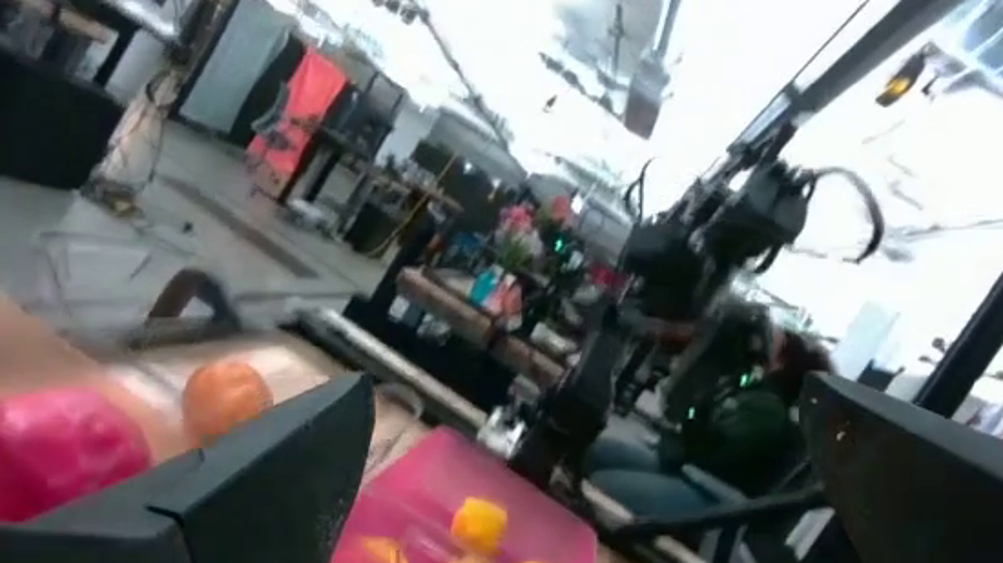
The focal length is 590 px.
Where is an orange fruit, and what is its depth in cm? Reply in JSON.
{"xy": [227, 392], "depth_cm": 43.6}
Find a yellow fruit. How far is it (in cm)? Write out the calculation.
Pixel: (482, 516)
Opposite edges: (455, 512), (503, 536)
Apparent size = √((503 - 455)² + (536 - 512)²) = 54 px
Physical size ≈ 4.8 cm
Depth = focal length · physical size / apparent size = 590 · 4.8 / 54 = 52.4 cm
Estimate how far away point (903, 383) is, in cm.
363.2
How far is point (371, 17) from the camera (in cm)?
519.5
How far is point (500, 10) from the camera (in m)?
5.124
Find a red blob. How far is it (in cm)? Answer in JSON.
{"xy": [51, 443], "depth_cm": 27.3}
